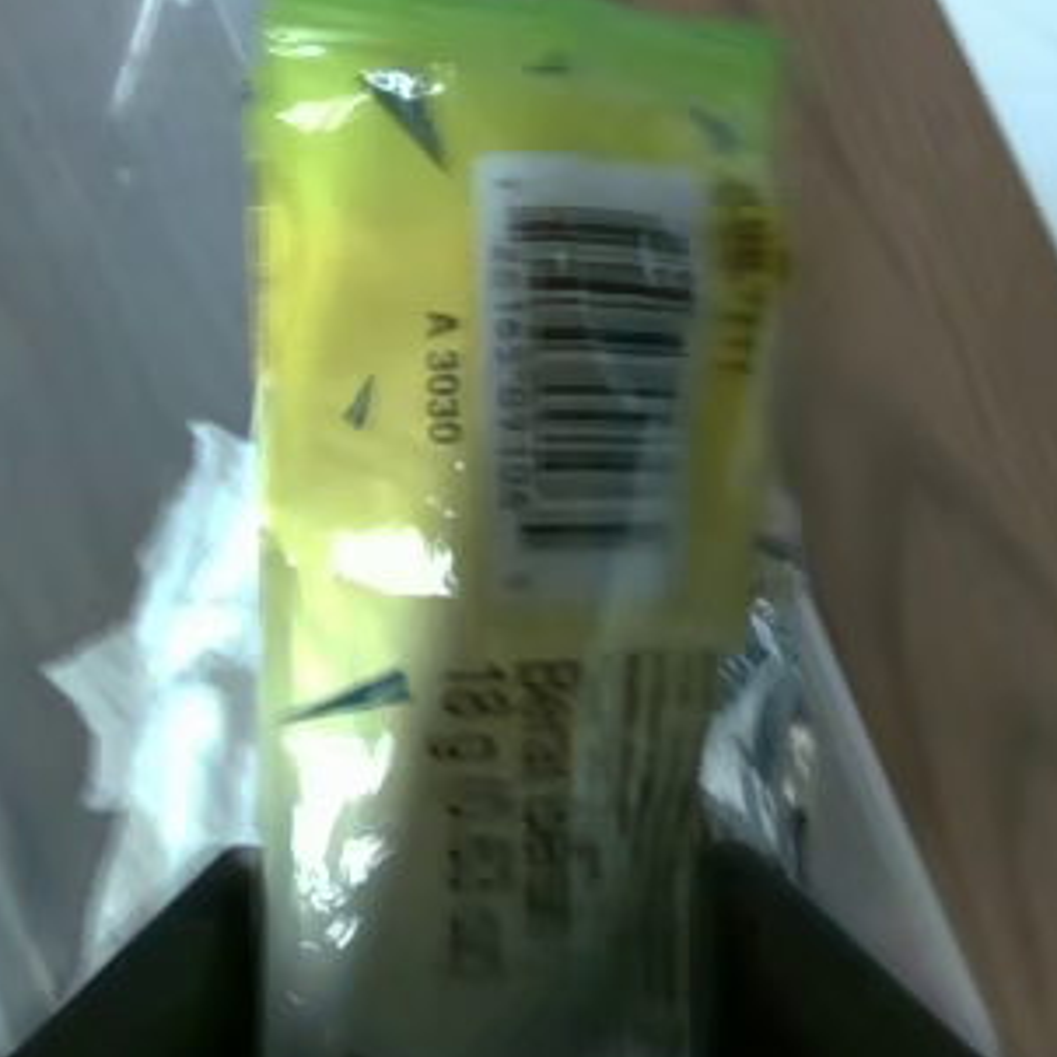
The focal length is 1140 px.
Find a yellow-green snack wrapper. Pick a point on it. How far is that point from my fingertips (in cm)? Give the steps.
Where the fingertips would meet: pixel (462, 906), depth ~ 9.5 cm
Yellow-green snack wrapper: pixel (509, 134), depth ~ 7.9 cm
Forward = object depth - fingertip depth = 7.9 - 9.5 = -1.6 cm
Right of the fingertips ~ 0.3 cm
Down from the fingertips ~ -5.9 cm
Straight-line distance = sqrt(forward**2 + right**2 + down**2) = sqrt((-1.6)**2 + 0.3**2 + (-5.9)**2) = 6.1 cm
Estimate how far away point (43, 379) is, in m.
0.23
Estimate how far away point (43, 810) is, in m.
0.22
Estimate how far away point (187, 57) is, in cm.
25.6
